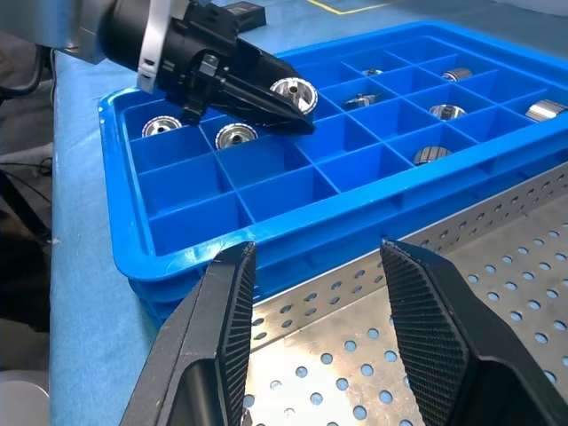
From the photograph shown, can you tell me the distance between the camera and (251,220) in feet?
0.656

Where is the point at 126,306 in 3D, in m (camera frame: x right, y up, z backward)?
(-0.095, -0.059, -0.216)

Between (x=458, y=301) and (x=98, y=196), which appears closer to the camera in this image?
(x=458, y=301)

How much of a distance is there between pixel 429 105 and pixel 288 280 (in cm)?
20.2

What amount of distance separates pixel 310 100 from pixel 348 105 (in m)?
0.081

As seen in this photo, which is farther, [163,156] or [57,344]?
[163,156]

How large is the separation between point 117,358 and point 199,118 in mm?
147

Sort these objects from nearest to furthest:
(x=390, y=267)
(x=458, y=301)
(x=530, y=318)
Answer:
(x=458, y=301)
(x=390, y=267)
(x=530, y=318)

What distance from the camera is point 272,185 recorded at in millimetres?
221

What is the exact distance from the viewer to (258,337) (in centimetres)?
18.2

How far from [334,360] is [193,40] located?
193 millimetres

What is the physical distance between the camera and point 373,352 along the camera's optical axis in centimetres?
18.5

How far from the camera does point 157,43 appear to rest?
0.190 m

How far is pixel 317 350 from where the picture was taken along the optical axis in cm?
18.6

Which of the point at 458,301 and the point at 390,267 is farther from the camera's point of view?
the point at 390,267

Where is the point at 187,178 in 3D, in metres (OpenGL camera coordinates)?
(-0.064, 0.024, -0.246)

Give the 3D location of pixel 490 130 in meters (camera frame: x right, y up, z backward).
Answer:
(0.165, 0.064, -0.269)

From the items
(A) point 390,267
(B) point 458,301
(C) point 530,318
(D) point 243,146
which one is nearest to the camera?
(B) point 458,301

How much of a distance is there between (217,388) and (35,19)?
8.08 inches

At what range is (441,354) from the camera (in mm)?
66

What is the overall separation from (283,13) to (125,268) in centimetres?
63.1

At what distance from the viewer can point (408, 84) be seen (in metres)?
0.326

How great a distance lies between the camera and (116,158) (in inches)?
8.59
